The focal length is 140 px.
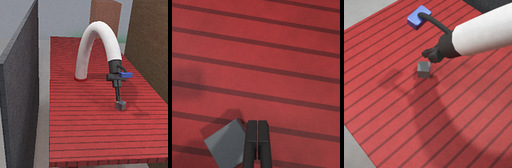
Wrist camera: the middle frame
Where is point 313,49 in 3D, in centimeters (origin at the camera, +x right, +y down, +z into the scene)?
(8.8, -5.3, 22.0)

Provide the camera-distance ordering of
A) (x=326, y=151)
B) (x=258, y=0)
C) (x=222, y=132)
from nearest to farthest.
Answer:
(x=222, y=132) < (x=326, y=151) < (x=258, y=0)

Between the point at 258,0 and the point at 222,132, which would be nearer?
the point at 222,132

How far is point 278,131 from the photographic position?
191mm

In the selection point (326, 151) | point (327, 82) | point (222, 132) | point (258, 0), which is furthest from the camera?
point (258, 0)

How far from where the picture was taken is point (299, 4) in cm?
23.7

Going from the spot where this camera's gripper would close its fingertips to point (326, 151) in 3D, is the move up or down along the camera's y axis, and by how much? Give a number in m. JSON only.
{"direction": "down", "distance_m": 0.047}

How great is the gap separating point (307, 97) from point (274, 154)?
0.089 metres

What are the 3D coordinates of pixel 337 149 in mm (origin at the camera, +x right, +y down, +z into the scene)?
(109, 88, 190)

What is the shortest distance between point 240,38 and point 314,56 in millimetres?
117

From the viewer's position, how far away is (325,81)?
210 mm

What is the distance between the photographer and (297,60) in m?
0.215

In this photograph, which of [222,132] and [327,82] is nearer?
[222,132]

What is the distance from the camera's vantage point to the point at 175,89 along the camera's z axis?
19.6 cm

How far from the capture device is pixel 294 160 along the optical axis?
18.4 centimetres

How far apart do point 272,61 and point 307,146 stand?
0.413 ft

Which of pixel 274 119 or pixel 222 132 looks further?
pixel 274 119

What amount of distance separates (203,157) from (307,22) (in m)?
0.250

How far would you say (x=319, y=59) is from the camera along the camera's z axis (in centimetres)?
21.7

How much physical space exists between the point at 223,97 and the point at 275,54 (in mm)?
99

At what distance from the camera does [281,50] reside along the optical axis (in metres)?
0.217

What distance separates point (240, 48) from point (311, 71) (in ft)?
0.364

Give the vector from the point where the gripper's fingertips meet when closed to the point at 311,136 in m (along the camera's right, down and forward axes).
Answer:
(0.073, 0.030, 0.060)

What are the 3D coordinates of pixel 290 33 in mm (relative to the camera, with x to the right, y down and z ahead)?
(55, -80, 224)

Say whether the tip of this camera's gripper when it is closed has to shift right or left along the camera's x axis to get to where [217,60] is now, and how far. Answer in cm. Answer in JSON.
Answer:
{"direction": "left", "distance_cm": 5.7}

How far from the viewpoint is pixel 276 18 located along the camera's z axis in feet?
0.751

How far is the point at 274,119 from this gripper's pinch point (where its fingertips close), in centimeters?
6.7
